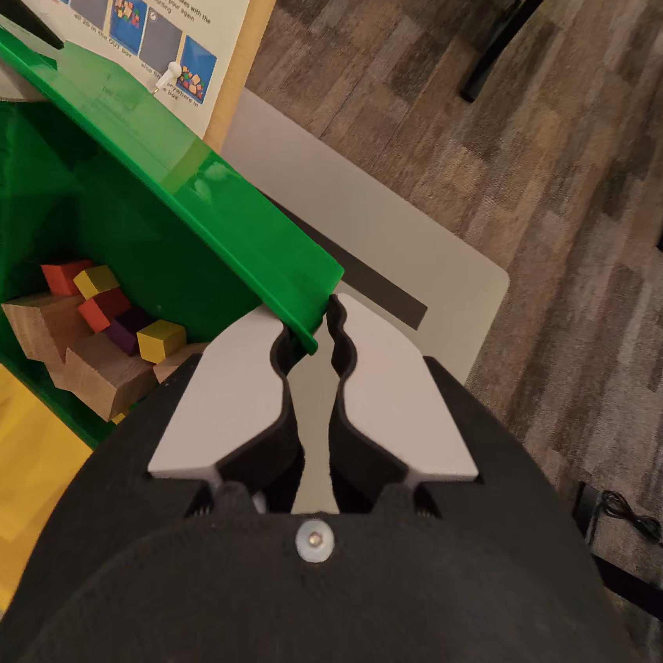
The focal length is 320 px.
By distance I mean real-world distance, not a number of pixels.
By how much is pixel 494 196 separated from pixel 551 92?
2.360ft

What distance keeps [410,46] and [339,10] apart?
1.173 feet

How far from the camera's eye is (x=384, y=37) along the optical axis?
4.706 feet

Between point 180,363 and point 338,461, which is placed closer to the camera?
point 338,461

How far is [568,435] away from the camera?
57.24 inches

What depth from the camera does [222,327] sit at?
233 mm

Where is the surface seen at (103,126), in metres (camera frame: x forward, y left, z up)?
(0.108, 0.083, 0.074)

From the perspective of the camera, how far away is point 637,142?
1.777 metres

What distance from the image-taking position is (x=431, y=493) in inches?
2.46

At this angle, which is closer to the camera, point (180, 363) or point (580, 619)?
point (580, 619)

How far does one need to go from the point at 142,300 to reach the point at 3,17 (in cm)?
16.6

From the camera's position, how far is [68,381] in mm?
238

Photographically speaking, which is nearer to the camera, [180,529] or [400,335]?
[180,529]

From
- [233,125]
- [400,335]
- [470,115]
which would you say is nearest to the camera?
[400,335]

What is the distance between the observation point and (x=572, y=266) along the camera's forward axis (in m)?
1.567

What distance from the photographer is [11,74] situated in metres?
0.112

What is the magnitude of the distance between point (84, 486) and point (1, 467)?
19.45 inches

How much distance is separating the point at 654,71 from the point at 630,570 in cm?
259.9

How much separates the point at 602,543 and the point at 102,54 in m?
2.115

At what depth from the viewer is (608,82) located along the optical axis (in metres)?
1.775

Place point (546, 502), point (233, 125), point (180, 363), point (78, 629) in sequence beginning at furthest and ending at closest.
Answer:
point (233, 125) > point (180, 363) > point (546, 502) > point (78, 629)

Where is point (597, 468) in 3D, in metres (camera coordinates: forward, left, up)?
(1.473, -1.152, -0.596)

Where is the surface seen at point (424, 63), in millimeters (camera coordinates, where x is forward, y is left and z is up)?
(1477, -427, 1258)
